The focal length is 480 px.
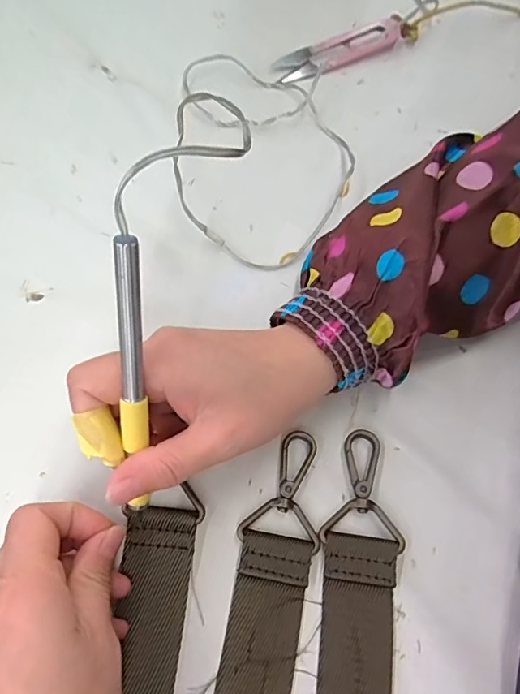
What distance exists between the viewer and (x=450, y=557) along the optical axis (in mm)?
243

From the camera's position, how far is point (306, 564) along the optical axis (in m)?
0.234

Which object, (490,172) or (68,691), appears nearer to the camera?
(68,691)

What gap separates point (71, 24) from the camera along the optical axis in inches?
15.49

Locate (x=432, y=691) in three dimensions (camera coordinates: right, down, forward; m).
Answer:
(0.083, 0.165, 0.217)

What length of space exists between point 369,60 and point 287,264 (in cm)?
19.1

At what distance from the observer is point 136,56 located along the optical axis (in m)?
0.384

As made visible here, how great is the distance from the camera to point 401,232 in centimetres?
23.9

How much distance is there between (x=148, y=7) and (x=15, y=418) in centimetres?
34.9

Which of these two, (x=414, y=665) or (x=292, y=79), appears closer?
(x=414, y=665)

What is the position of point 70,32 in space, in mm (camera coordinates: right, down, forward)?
(-149, -244, 390)

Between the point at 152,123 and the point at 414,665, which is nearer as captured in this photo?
the point at 414,665

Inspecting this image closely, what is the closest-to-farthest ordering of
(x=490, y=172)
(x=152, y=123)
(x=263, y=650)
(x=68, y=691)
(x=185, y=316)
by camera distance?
(x=68, y=691) < (x=263, y=650) < (x=490, y=172) < (x=185, y=316) < (x=152, y=123)

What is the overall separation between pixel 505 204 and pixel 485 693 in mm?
237

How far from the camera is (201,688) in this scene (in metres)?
0.215

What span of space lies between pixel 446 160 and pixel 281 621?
0.956 ft

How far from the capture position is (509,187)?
250 mm

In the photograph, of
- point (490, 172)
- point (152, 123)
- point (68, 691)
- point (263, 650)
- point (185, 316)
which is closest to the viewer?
point (68, 691)

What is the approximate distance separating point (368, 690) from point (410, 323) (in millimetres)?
177

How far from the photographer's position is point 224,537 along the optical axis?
244 mm

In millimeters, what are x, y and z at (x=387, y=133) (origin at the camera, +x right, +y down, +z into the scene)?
(94, -156, 369)

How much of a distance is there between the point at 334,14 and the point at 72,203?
0.918ft

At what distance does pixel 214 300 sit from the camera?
30.3 cm
